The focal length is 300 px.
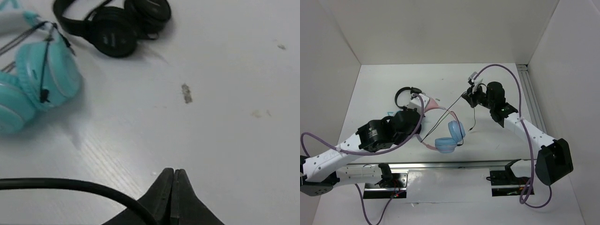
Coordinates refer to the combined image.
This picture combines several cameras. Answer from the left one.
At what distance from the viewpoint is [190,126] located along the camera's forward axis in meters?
0.392

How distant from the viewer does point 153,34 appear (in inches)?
18.48

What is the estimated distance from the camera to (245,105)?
399 mm

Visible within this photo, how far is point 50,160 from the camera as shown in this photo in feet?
1.267

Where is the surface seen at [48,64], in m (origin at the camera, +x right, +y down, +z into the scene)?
(-0.115, -0.054, 0.364)

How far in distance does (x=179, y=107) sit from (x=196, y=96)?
0.097 feet

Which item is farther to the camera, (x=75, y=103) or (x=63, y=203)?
(x=75, y=103)

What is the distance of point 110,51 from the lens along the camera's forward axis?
43.9 centimetres

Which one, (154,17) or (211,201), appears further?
(154,17)

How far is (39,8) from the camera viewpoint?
0.512 meters

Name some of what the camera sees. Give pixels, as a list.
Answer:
- cable (34, 183)

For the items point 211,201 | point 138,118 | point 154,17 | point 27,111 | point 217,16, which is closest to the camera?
point 211,201

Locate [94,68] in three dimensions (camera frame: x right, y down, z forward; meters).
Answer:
(-0.078, -0.062, 0.448)

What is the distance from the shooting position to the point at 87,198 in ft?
1.175

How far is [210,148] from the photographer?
374mm

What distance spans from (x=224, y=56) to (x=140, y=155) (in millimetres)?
193

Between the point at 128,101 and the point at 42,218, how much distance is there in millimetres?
179

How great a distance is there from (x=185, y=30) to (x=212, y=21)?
4.7 cm
